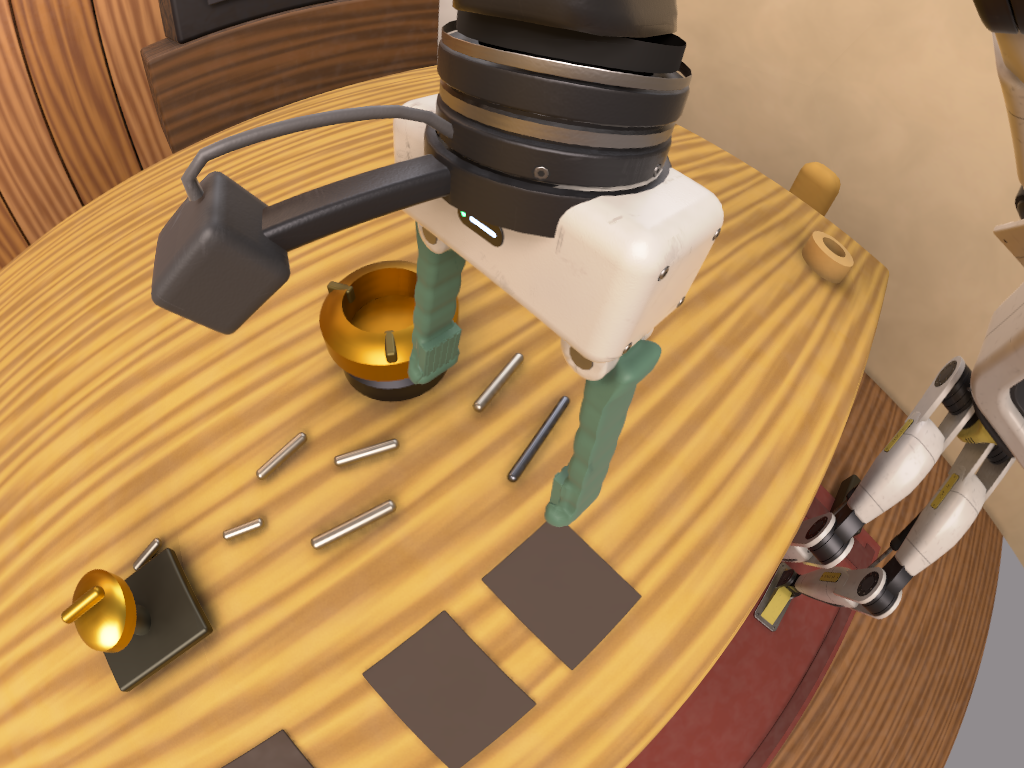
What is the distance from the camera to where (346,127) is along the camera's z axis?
0.78 metres

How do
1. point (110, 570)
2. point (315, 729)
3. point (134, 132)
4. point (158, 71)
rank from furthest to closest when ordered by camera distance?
point (134, 132) → point (158, 71) → point (110, 570) → point (315, 729)

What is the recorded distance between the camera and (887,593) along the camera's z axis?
0.64 m

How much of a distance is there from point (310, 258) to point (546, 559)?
1.566 ft

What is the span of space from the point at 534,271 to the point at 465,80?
0.167 feet

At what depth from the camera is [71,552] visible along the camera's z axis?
278mm

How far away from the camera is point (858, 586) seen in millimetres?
716

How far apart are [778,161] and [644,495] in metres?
1.97

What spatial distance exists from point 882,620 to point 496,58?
196.7 centimetres

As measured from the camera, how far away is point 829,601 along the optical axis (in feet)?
2.78

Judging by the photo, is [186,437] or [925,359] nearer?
[186,437]

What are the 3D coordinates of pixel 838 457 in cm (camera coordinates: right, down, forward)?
(135.2, 30.4, 146.0)

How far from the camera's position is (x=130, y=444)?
0.36 meters

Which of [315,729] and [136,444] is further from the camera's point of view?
[136,444]

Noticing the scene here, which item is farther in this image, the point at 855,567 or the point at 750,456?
the point at 855,567

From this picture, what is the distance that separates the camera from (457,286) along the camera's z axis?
8.19 inches

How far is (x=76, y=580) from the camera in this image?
264 mm

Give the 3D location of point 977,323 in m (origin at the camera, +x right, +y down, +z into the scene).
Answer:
(2.049, -0.266, 1.145)

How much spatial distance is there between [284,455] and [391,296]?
0.20 meters

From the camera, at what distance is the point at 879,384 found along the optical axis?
1719 millimetres

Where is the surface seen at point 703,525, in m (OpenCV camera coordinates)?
(0.187, 0.138, 0.388)

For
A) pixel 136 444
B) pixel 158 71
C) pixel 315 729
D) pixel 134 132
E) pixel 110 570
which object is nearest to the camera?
pixel 315 729

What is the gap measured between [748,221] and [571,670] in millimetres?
799
